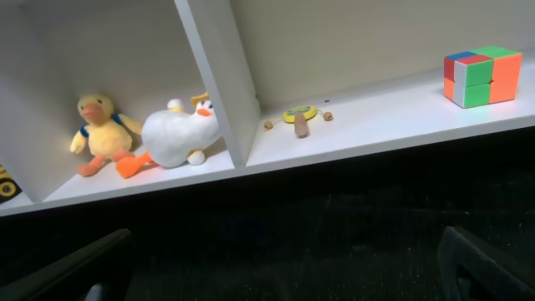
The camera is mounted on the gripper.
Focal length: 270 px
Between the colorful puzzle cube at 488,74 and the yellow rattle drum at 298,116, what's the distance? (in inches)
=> 8.4
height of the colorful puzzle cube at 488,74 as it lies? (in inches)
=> 2.0
